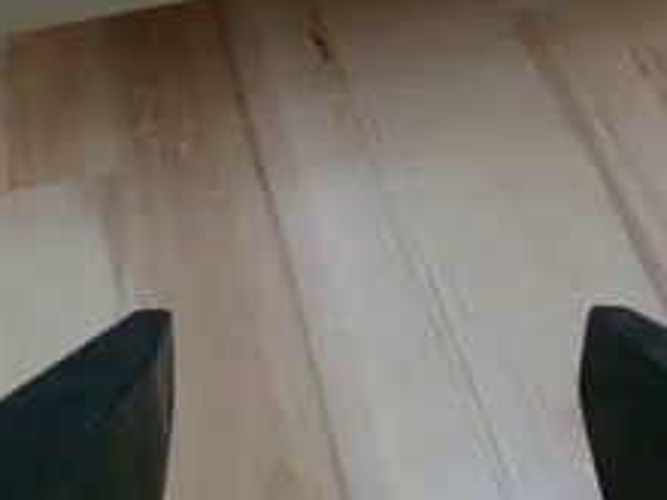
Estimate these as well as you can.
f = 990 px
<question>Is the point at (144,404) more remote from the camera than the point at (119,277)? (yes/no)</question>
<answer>No</answer>
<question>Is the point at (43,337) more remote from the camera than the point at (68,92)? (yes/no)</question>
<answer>No</answer>
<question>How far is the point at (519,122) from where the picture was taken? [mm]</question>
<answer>250 millimeters</answer>
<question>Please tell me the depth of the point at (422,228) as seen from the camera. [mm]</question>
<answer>233 millimeters</answer>
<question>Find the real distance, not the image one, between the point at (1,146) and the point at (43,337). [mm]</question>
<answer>58 millimeters</answer>
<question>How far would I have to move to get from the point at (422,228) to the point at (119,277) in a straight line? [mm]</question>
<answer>71 millimeters</answer>
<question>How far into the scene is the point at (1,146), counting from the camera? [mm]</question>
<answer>248 millimeters</answer>
